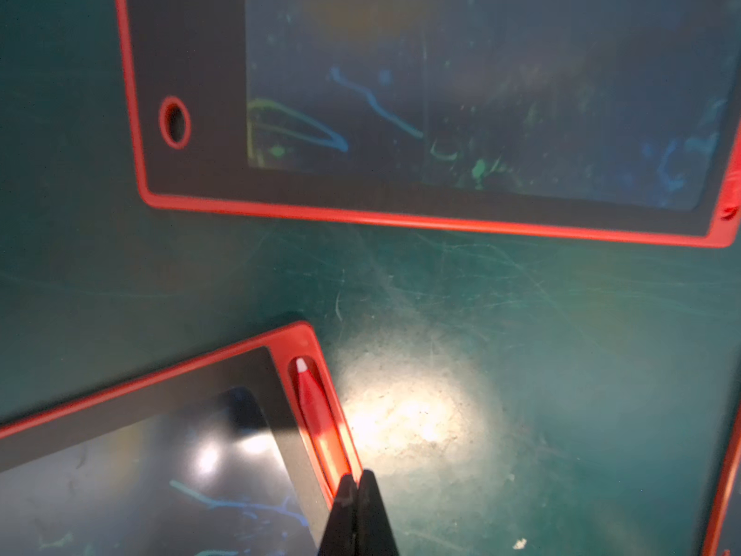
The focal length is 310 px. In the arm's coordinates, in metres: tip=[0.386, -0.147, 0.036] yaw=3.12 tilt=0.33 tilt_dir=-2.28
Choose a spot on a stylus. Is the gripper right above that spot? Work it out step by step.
Stylus: pixel (315, 408)
Where the gripper would land: (345, 434)
Error right in the image: about -0.010 m
Error up in the image: about 0.012 m
Image right, in the arm's axes = (cos(yaw), sin(yaw)) = (cos(3.12), sin(3.12)) = (-1.000, 0.022)
Image up, in the arm's axes = (-sin(yaw), cos(yaw)) = (-0.022, -1.000)
Move = error right * image right + error up * image up = -0.010 * (-1.000, 0.022) + 0.012 * (-0.022, -1.000) = (0.010, -0.012) m
Target = tip + move = (0.386, -0.147) + (0.010, -0.012) = (0.396, -0.159) m
Distance to move = sqrt(0.010^2 + (-0.012)^2) = 0.016 m
Lined up (within 0.02 m)? 0.016 < 0.02, so yes
